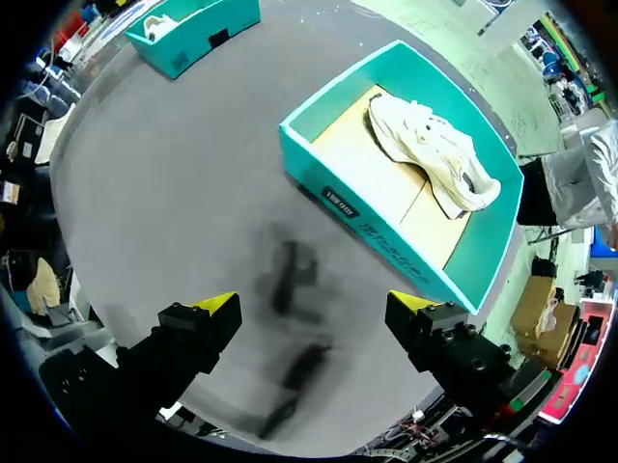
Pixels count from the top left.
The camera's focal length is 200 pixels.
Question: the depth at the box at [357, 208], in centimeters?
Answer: Its depth is about 23.3 centimeters.

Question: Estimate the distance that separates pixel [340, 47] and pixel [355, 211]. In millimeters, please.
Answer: Somewhere around 441 millimeters.

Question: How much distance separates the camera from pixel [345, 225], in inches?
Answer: Somewhere near 13.4 inches.

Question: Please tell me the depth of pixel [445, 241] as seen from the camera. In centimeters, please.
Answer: I'd estimate 35.0 centimeters.

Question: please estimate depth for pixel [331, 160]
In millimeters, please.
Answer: About 339 millimeters from the camera.

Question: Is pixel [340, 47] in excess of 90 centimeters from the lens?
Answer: Nope

